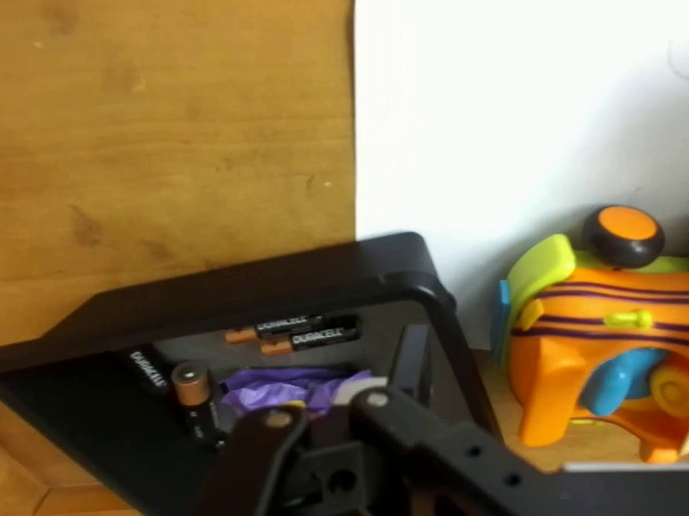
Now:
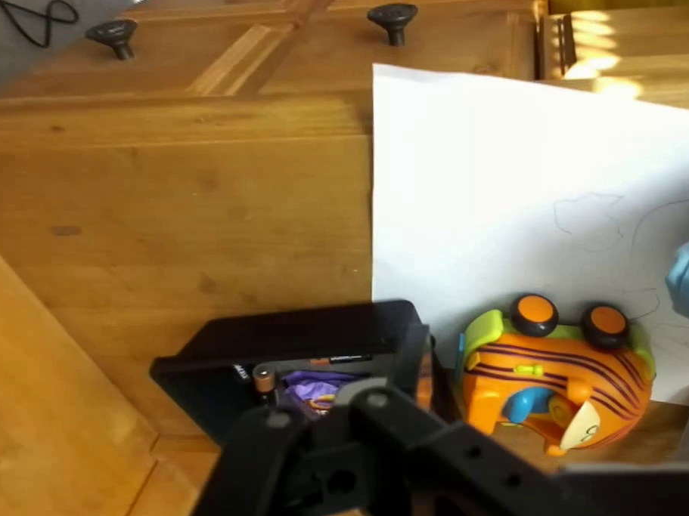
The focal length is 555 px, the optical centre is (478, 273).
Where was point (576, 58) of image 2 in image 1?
out of view
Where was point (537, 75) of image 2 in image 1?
out of view
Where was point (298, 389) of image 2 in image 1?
[243, 395]
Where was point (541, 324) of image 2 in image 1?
[641, 244]
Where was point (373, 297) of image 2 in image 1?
[359, 231]
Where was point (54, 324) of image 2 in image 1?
out of view
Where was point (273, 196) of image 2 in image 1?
[176, 37]
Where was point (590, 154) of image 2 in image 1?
out of view
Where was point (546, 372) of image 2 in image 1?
[658, 322]
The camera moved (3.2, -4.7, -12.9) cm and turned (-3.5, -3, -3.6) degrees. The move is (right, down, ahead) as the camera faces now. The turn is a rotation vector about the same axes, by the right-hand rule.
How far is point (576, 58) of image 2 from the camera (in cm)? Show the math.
In image 1: out of view, so can't triangulate
Estimated depth: about 28.5 cm
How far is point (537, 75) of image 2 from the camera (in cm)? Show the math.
In image 1: out of view, so can't triangulate
Estimated depth: about 30.9 cm
